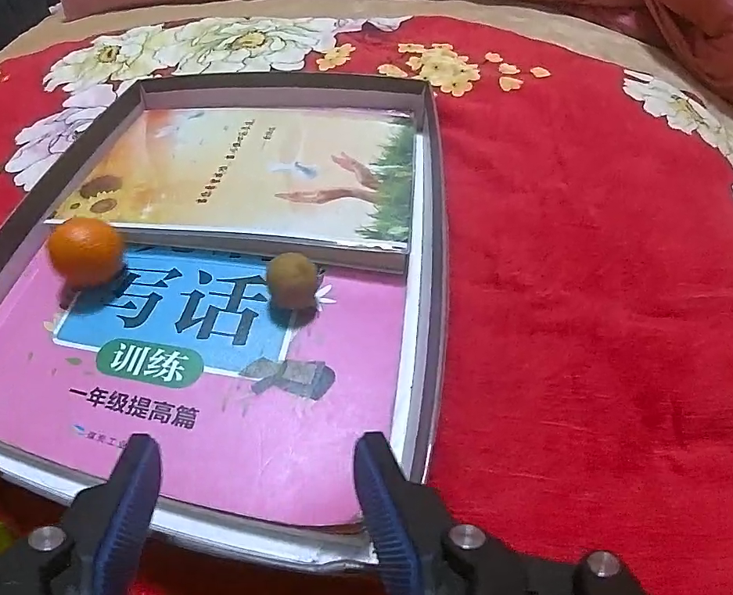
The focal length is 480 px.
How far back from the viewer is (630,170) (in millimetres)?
281

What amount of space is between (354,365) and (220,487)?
7.3 cm

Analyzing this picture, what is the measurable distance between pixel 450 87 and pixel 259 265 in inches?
8.80

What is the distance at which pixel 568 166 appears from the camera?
0.282m

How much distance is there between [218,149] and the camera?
11.25 inches

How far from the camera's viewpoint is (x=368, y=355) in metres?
0.200

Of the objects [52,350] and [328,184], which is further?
[328,184]

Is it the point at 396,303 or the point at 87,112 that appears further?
the point at 87,112

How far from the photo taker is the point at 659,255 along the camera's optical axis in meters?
0.235

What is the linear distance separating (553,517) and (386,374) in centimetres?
8.9

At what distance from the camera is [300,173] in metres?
0.268

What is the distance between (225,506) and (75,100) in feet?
1.267

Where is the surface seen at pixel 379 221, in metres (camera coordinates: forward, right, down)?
(0.235, 0.007, -0.037)

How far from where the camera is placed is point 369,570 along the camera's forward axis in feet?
0.379

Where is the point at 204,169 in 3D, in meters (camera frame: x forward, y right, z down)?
(0.271, -0.095, -0.079)

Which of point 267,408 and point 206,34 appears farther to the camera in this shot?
point 206,34

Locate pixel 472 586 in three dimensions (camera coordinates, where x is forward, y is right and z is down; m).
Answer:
(0.068, 0.020, 0.046)

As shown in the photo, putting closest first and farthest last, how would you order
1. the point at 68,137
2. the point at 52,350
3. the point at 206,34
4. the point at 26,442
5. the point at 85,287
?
the point at 26,442
the point at 52,350
the point at 85,287
the point at 68,137
the point at 206,34

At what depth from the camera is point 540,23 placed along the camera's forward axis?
1.697 feet

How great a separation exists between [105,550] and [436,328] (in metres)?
0.137

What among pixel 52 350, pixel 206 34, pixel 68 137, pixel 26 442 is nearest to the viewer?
pixel 26 442

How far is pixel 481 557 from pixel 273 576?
0.322ft

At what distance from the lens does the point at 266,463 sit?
0.165m
